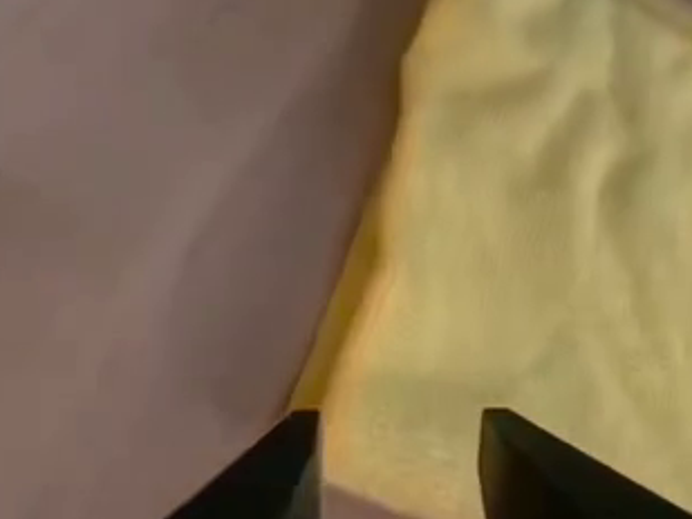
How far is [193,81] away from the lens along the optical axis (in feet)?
0.489

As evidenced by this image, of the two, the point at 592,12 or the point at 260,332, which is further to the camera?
the point at 592,12

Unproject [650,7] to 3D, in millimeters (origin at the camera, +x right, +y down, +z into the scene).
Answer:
(78, -65, 192)

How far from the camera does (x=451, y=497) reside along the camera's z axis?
5.84 inches

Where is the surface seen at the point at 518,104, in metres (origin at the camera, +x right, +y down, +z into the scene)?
(0.040, -0.036, 0.173)

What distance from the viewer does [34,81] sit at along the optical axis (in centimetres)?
13.9

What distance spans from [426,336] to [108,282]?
65 millimetres

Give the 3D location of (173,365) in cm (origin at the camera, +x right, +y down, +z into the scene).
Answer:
(-3.3, 2.0, 13.6)

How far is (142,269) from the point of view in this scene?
138 millimetres

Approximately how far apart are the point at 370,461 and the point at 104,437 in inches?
2.05

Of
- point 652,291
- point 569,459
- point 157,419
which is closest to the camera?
point 569,459

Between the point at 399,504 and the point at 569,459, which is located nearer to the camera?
the point at 569,459

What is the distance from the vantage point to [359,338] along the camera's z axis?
0.487 feet

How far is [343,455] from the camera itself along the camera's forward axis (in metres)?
0.143

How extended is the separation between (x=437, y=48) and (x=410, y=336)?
0.219 feet

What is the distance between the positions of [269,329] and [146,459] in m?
0.034

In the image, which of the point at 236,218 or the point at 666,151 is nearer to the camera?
the point at 236,218

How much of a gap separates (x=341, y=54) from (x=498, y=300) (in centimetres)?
6.4

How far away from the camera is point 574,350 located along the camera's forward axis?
0.165 meters

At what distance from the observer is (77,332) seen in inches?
5.20

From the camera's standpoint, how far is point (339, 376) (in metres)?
0.146

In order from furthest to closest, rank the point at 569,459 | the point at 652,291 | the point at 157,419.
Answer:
the point at 652,291
the point at 157,419
the point at 569,459

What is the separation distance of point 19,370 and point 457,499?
0.295 ft
